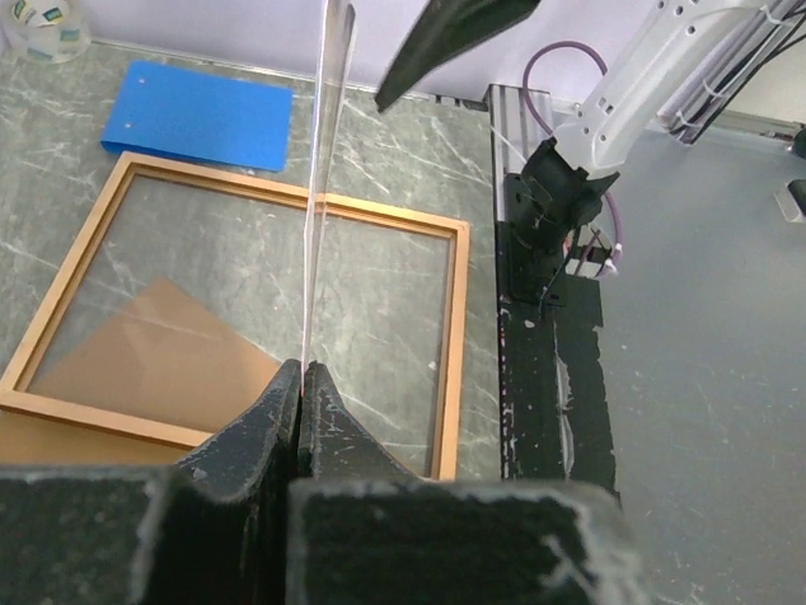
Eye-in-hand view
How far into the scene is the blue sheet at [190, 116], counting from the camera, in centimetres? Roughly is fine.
72

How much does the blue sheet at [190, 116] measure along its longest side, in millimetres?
226

